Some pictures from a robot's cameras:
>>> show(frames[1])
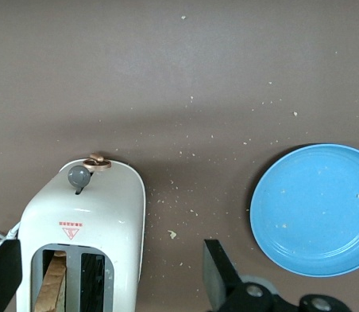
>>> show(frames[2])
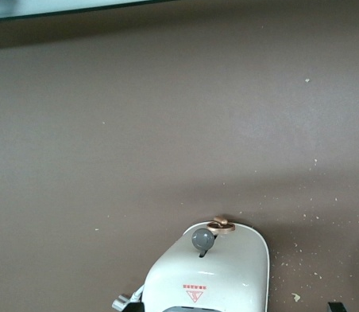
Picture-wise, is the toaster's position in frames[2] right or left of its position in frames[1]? right
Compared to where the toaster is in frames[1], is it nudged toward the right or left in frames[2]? right
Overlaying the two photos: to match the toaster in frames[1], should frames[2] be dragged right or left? left
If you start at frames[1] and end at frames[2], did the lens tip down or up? up
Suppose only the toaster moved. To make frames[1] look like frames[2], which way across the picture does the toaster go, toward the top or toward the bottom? toward the bottom
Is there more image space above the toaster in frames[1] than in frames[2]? no
